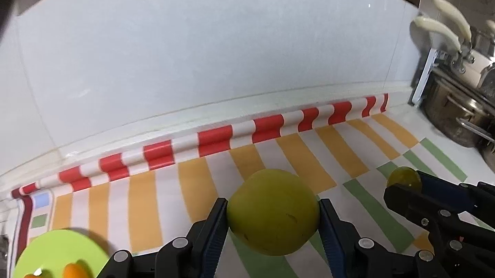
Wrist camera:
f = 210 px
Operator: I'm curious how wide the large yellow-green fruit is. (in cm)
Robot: 4.3 centimeters
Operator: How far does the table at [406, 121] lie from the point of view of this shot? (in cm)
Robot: 38.3 centimeters
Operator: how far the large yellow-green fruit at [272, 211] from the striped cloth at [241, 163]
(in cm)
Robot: 18.0 centimeters
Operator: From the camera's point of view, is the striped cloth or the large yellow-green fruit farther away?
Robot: the striped cloth
